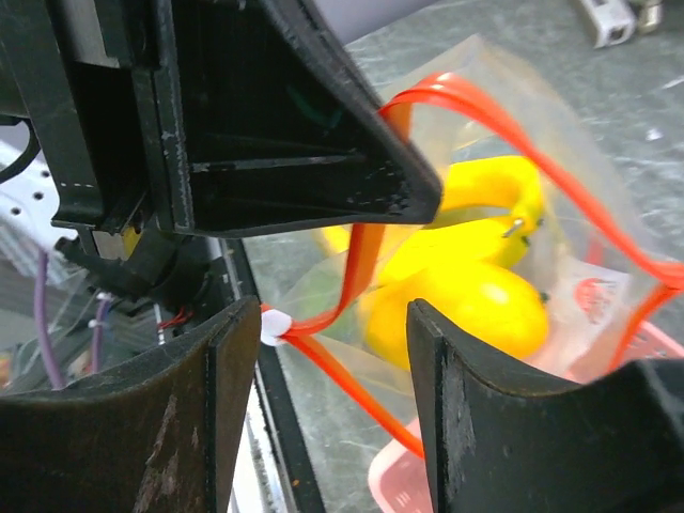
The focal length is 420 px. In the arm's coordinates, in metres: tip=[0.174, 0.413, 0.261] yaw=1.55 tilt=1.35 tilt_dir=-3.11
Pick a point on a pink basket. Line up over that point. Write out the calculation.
Pink basket: at (398, 478)
Spot straight below the gripper: (389, 365)
Error right in the image ≈ -0.008 m, ignoring height (the point only appears right of the landing spot because of the viewpoint)
Error up in the image ≈ -0.061 m
Image right, in the arm's axes = (cos(yaw), sin(yaw)) = (cos(1.55), sin(1.55)) = (0.021, 1.000)
Image up, in the arm's axes = (-sin(yaw), cos(yaw)) = (-1.000, 0.021)
Move = error right × image right + error up × image up = -0.008 × (0.021, 1.000) + (-0.061) × (-1.000, 0.021) = (0.061, -0.009) m
Goal = tip + move = (0.174, 0.413) + (0.061, -0.009) = (0.235, 0.404) m
Distance to move = √(0.061² + (-0.009)²) = 0.062 m
Lined up before the move (within 0.02 m)? 0.062 ≥ 0.02, so no
